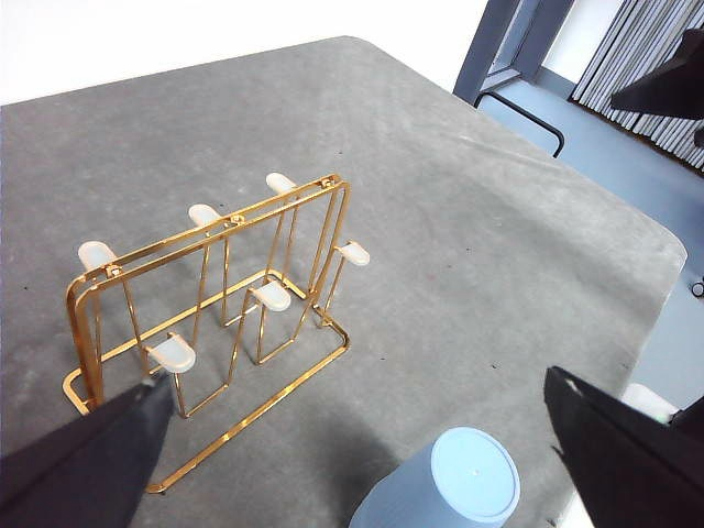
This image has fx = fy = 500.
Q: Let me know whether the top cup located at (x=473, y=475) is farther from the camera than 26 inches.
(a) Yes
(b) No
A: (b)
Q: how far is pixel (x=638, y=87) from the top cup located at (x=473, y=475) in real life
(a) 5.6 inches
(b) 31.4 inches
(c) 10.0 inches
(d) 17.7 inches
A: (c)
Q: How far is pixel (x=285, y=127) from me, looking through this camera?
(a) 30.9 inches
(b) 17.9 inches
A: (a)
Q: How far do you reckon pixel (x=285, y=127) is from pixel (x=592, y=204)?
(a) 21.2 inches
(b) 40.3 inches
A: (a)
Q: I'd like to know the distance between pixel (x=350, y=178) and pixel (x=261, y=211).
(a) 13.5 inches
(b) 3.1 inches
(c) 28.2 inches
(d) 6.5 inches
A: (d)
